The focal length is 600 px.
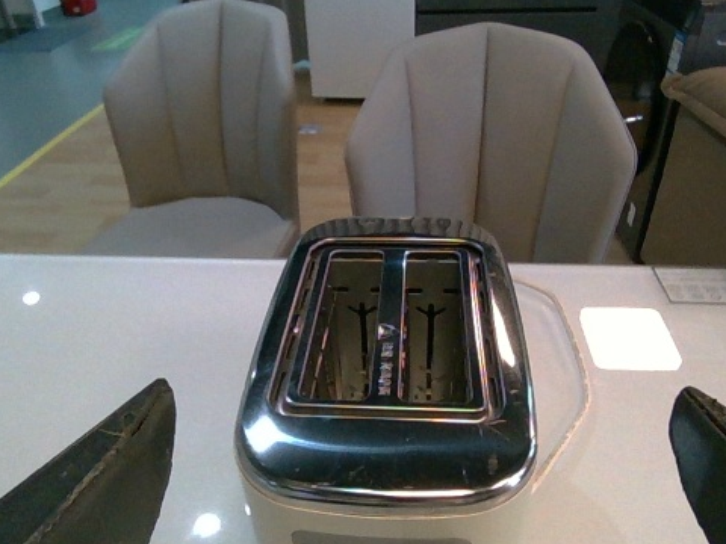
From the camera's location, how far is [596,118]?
1.032 meters

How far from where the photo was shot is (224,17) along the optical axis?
1.355m

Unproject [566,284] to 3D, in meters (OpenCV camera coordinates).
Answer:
(0.245, 0.015, 0.721)

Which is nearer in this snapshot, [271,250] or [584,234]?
[584,234]

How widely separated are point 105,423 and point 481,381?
0.849 ft

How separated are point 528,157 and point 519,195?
77 millimetres

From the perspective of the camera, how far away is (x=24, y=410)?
57.8 centimetres

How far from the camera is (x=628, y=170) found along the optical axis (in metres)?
1.024

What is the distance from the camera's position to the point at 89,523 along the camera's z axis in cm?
7.5

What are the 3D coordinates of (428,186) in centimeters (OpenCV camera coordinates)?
(12.8, -16.6, 116.5)

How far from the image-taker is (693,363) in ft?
1.985

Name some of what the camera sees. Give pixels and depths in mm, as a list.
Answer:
- toaster (387, 460): 281 mm

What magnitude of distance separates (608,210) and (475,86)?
326 millimetres

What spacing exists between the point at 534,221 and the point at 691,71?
3.304ft

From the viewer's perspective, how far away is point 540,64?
1.067 m

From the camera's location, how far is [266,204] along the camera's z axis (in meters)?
1.510

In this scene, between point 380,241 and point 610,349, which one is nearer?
point 380,241
